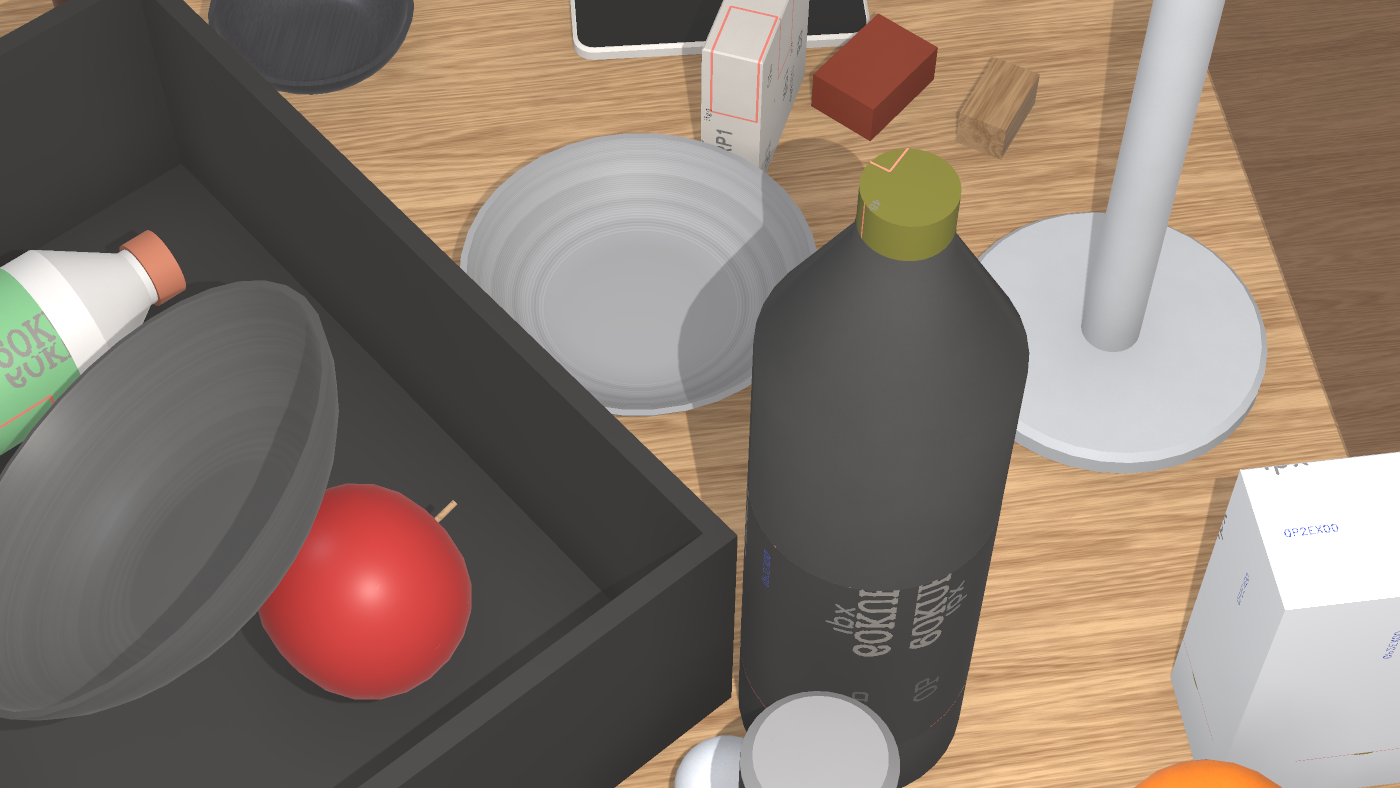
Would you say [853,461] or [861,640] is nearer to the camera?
[853,461]

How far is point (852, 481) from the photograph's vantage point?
0.768 m

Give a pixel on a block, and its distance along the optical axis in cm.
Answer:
[874, 77], 113.4 cm

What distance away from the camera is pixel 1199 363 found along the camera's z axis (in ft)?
3.444

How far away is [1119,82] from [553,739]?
46.8 cm

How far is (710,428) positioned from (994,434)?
0.957 feet

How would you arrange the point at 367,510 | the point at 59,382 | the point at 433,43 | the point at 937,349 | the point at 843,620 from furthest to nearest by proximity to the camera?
the point at 433,43, the point at 59,382, the point at 367,510, the point at 843,620, the point at 937,349

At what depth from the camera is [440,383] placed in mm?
1009

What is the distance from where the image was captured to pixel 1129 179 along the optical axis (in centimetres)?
96.6

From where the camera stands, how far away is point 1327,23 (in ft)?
7.895

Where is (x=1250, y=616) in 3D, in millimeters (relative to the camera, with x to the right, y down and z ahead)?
(194, 78, 861)

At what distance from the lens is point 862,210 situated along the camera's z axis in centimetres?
71.7

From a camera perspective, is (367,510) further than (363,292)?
No

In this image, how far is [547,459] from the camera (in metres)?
0.958

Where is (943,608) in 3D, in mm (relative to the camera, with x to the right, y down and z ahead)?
(84, 74, 841)

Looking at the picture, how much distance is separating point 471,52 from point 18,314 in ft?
0.909

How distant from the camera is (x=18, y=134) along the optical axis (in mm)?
1041

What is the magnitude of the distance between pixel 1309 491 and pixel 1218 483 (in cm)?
18.2
